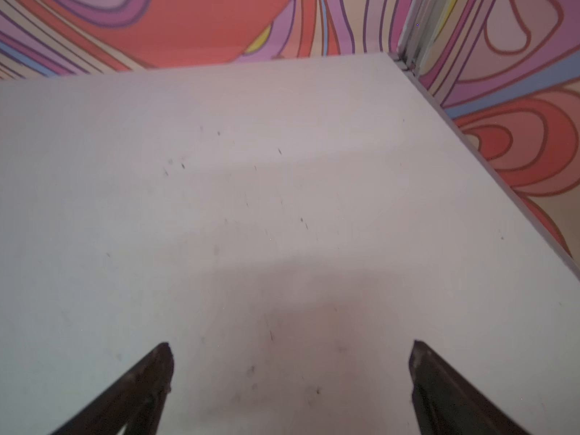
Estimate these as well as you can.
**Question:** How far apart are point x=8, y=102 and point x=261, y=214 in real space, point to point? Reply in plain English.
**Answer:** Going straight from point x=8, y=102 to point x=261, y=214 covers 33.5 cm.

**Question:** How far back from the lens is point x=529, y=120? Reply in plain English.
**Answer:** The camera is separated from point x=529, y=120 by 25.2 cm.

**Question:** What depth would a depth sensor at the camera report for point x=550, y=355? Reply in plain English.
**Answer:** Seen from the camera, point x=550, y=355 lies at a depth of 16.1 cm.

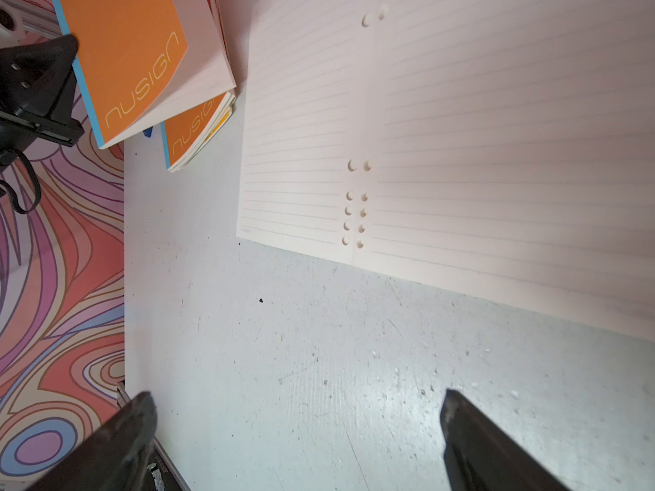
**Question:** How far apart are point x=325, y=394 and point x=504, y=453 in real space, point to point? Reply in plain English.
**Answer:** Going straight from point x=325, y=394 to point x=504, y=453 covers 17.0 cm.

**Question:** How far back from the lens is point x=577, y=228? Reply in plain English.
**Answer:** The camera is separated from point x=577, y=228 by 13.0 cm.

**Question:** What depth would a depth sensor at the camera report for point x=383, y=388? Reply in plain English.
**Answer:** Seen from the camera, point x=383, y=388 lies at a depth of 19.2 cm.

